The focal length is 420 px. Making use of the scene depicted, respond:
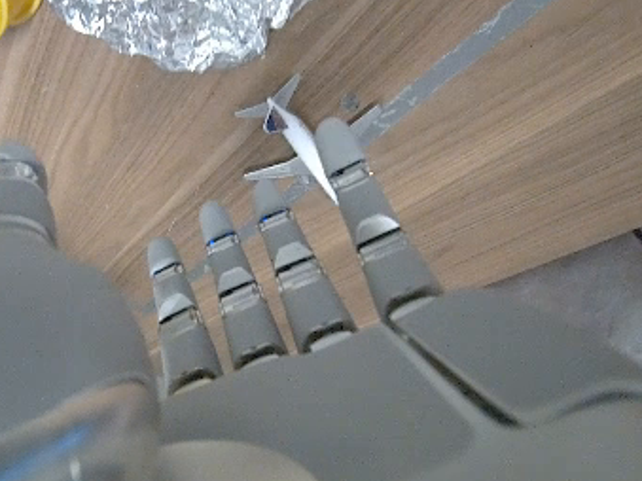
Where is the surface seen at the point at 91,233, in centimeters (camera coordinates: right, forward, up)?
(-26.4, 44.0, 0.8)

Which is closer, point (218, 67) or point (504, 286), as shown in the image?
point (218, 67)

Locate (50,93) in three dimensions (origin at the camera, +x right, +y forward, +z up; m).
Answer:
(-0.221, 0.307, 0.113)

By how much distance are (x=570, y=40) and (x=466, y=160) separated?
0.323ft

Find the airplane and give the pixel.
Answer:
(303, 139)

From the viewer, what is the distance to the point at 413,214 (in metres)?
0.446

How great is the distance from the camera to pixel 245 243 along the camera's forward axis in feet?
1.534

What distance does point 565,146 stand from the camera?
0.395 metres

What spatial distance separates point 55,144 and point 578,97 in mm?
416

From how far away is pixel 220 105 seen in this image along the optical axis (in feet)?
1.086

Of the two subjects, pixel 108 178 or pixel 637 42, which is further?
pixel 108 178

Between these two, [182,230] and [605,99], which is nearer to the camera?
[605,99]

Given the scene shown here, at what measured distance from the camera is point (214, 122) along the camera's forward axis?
34.3cm

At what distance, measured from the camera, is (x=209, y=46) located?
0.919 ft

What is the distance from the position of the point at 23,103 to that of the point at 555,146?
43.4 centimetres

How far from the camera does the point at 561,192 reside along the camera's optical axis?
0.435m

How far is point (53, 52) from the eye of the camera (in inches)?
11.08

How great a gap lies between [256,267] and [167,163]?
0.569 ft
